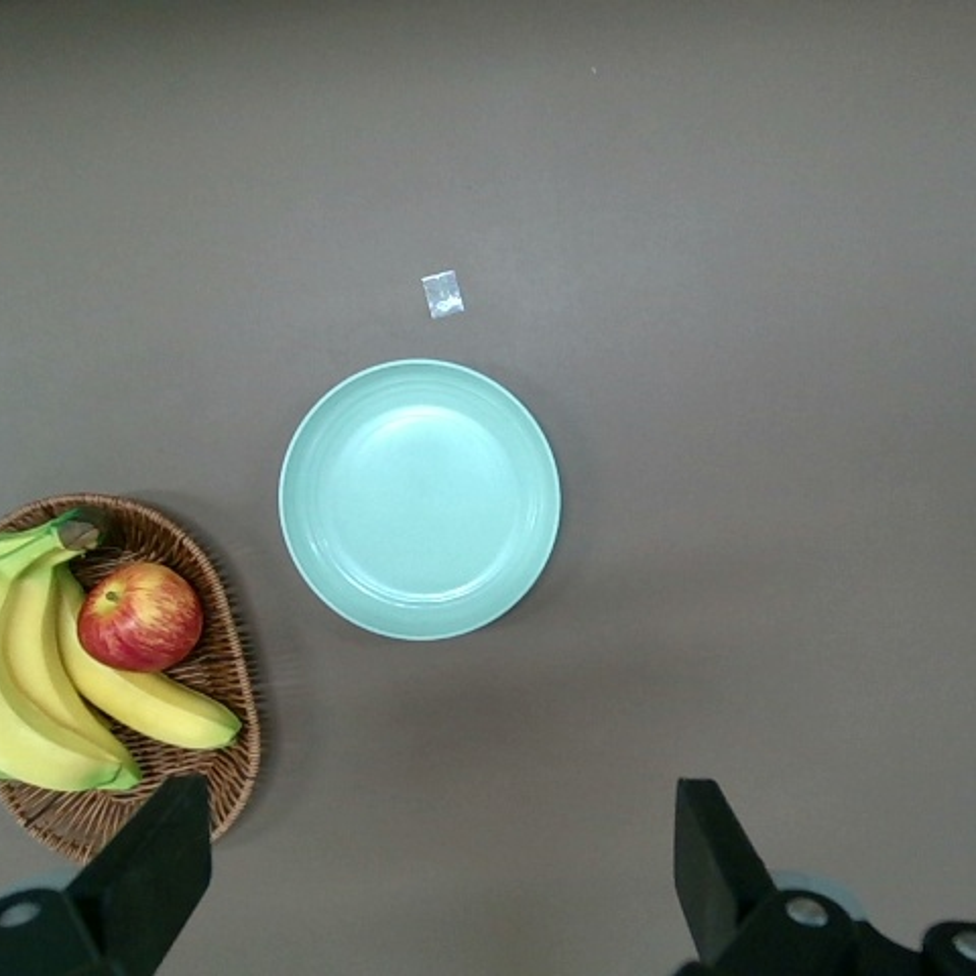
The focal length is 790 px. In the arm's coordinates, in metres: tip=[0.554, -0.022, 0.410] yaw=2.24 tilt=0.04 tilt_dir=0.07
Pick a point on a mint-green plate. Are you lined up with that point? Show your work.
Mint-green plate: at (417, 476)
Where the gripper would land: (494, 513)
Gap right in the picture ≈ -0.055 m
Gap up in the picture ≈ 0.028 m
Picture right, in the arm's axes = (cos(yaw), sin(yaw)) = (cos(2.24), sin(2.24)) = (-0.620, 0.784)
Picture up, in the arm's axes = (-sin(yaw), cos(yaw)) = (-0.784, -0.620)
Move = gap right * picture right + gap up * picture up = -0.055 * (-0.620, 0.784) + 0.028 * (-0.784, -0.620) = (0.012, -0.060) m
Goal = tip + move = (0.554, -0.022) + (0.012, -0.060) = (0.566, -0.082) m
Length of the move = sqrt(0.012^2 + (-0.060)^2) = 0.061 m
Lined up (within 0.02 m)? 0.061 >= 0.02, so no
